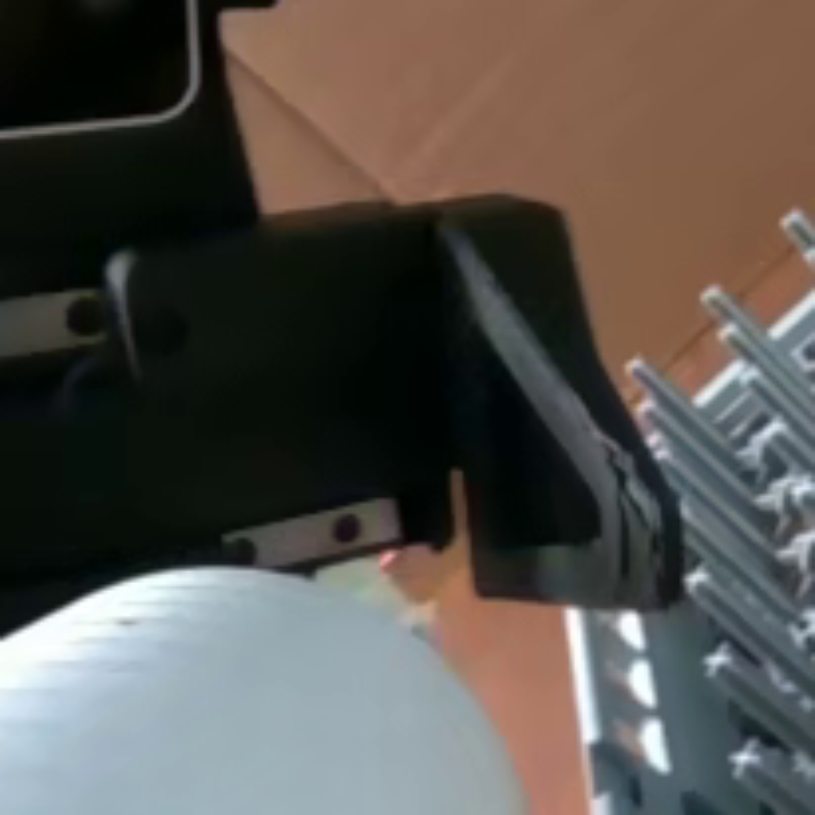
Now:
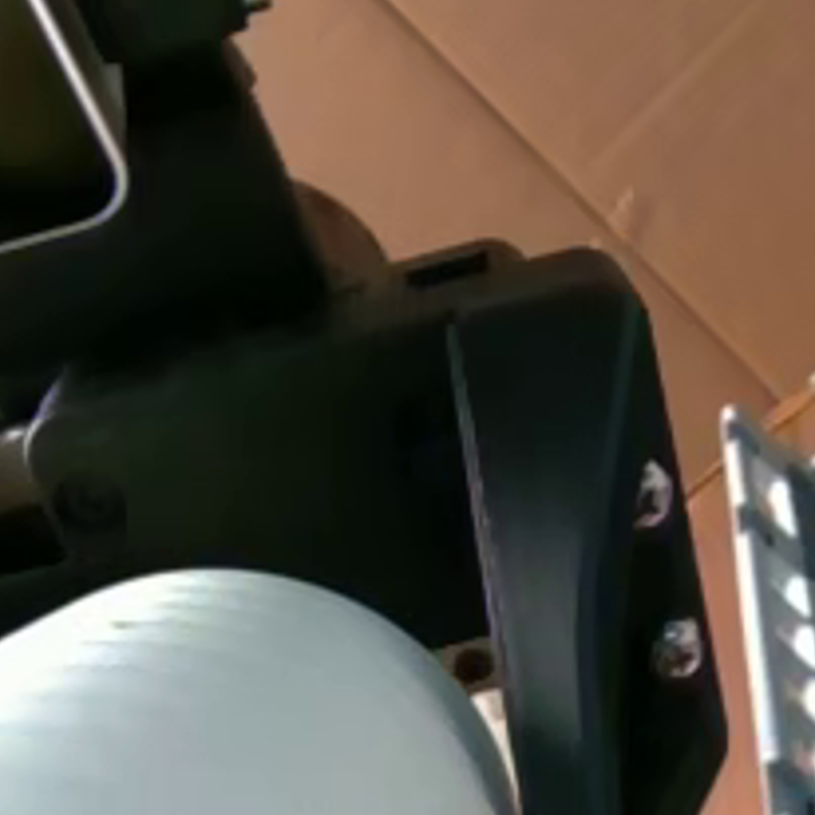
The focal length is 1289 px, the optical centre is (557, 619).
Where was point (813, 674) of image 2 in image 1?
[637, 655]
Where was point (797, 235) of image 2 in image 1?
[610, 230]
